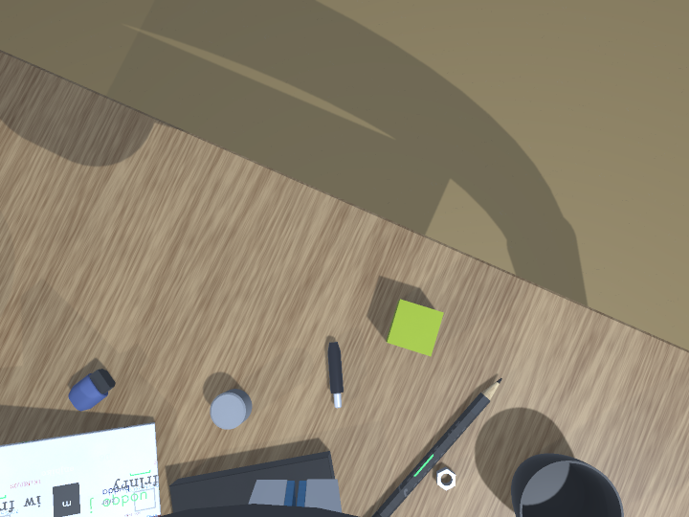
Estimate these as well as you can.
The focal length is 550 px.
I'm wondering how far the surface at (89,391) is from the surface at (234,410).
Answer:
Around 11.1 cm
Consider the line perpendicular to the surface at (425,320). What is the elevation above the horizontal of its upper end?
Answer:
Around 90°
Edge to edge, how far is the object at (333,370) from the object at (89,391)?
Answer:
Around 16.1 cm
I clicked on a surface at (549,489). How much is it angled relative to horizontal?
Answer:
Around 0°
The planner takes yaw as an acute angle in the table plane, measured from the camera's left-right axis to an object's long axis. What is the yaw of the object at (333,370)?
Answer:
Around 86°
